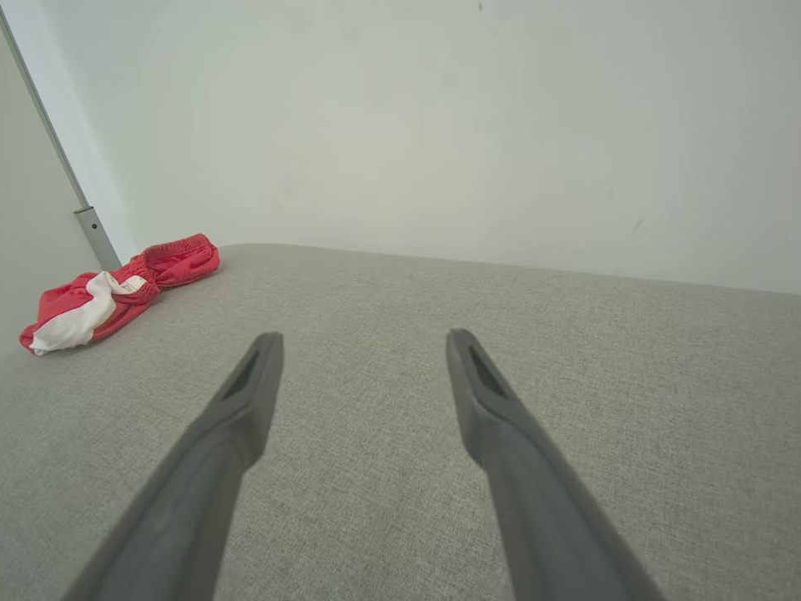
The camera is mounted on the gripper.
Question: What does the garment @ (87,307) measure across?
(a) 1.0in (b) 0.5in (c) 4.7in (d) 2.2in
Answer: d

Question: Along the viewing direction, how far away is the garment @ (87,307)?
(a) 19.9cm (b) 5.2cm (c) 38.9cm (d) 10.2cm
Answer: c

